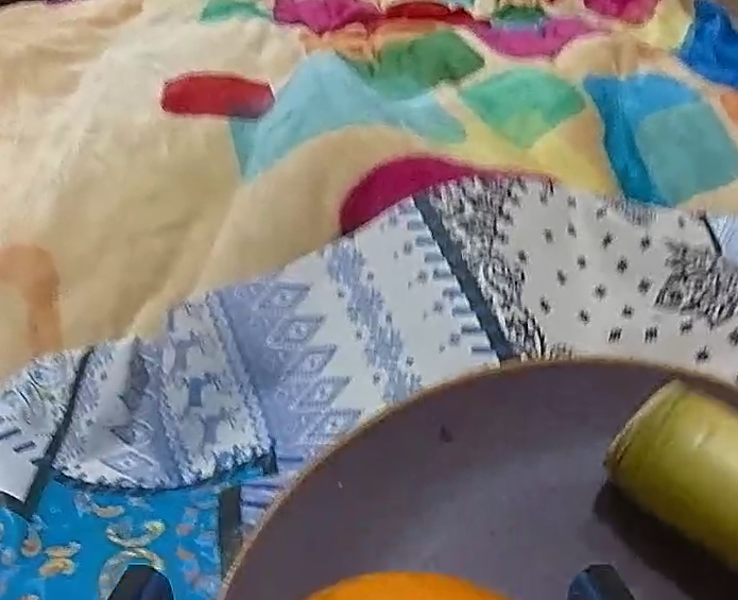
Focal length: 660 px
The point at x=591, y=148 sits 0.405 metres from the camera.
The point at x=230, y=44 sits 0.567 metres from the camera.
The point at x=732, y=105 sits 0.446 metres from the camera.
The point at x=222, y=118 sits 0.431 metres from the camera.
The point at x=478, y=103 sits 0.450 metres from the camera.
